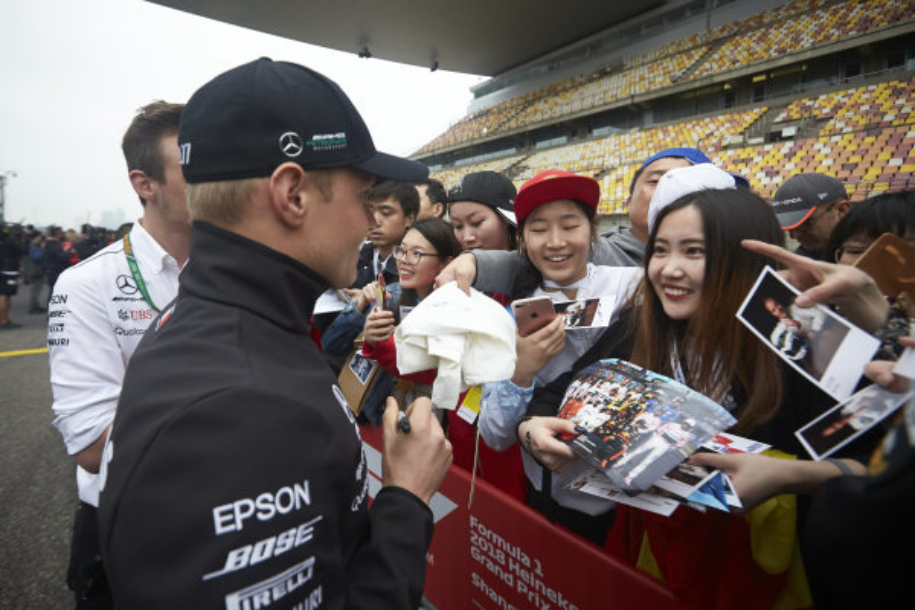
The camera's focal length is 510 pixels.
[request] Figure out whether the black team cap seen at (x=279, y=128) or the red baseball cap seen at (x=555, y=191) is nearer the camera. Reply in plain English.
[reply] Looks like the black team cap.
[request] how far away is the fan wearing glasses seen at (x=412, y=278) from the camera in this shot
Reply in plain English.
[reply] Somewhere near 139.4 centimeters.
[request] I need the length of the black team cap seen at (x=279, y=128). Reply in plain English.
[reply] Best guess, 28.5 centimeters.
